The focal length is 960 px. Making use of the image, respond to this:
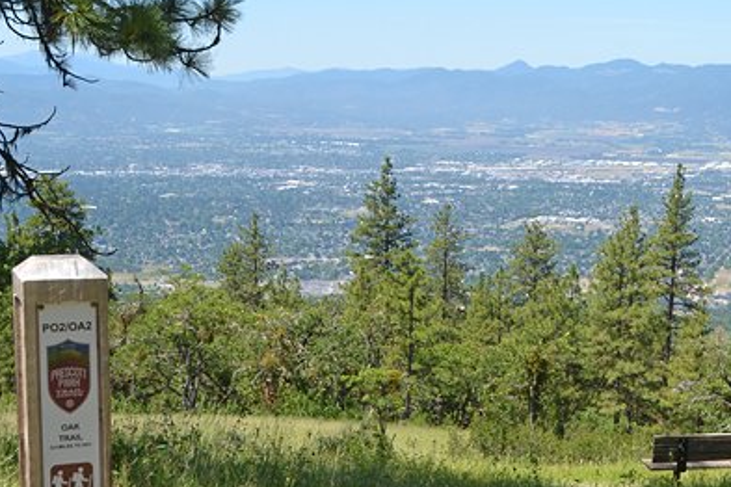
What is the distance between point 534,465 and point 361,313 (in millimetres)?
31385

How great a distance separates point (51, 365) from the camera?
2.32 metres

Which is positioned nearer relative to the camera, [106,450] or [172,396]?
[106,450]

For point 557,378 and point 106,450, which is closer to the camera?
point 106,450

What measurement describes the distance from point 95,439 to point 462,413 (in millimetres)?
36191

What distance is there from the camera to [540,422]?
3128cm

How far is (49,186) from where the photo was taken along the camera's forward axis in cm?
736

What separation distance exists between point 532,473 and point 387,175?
1646 inches

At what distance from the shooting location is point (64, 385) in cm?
233

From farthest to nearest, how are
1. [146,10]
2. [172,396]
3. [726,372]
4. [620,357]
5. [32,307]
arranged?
[620,357] → [726,372] → [172,396] → [146,10] → [32,307]

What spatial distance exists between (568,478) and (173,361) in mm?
18753

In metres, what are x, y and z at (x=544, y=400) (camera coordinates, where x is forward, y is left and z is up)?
(38.32, -7.28, -6.40)

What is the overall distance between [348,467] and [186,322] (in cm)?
2100

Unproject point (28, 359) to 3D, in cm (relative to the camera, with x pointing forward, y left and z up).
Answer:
(231, 79, -28)

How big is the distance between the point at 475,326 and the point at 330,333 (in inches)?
678

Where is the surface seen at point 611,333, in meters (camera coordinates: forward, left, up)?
(42.75, -11.17, -4.11)

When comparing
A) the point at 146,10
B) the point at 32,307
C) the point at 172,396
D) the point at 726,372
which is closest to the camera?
the point at 32,307

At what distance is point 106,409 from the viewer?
7.80ft

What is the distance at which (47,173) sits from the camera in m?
7.43

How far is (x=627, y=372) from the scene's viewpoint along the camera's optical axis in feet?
135

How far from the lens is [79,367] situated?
2.35 metres

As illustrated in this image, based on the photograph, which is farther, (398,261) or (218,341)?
(398,261)

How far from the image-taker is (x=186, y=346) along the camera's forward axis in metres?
28.9
